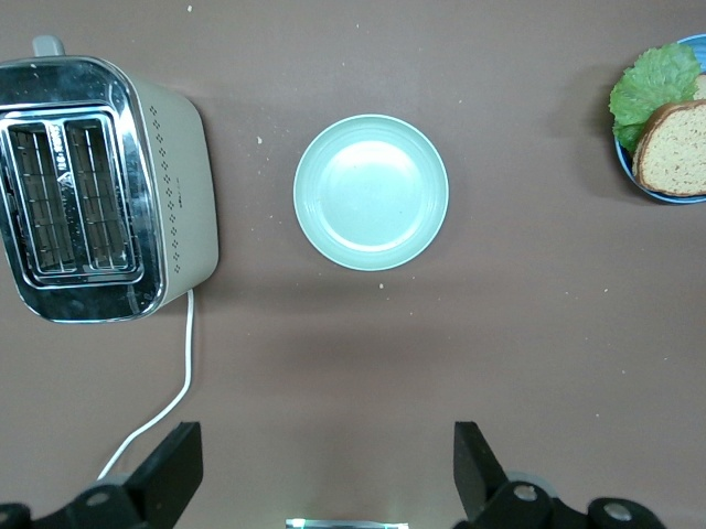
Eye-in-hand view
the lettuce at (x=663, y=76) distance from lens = 49.2 centimeters.
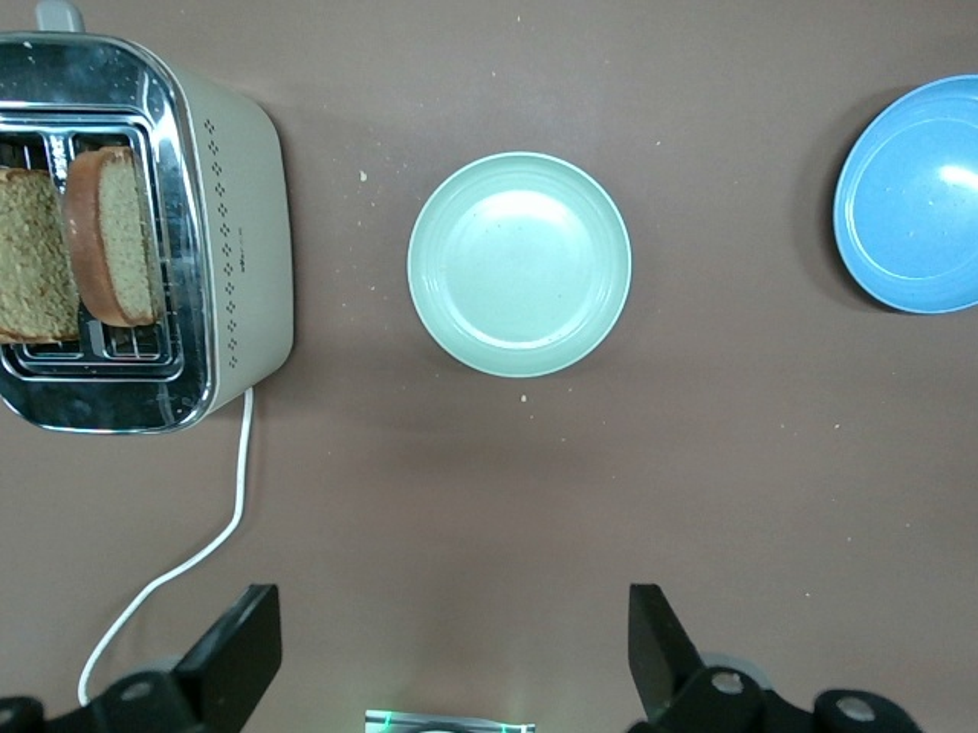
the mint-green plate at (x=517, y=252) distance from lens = 54.2 centimeters.
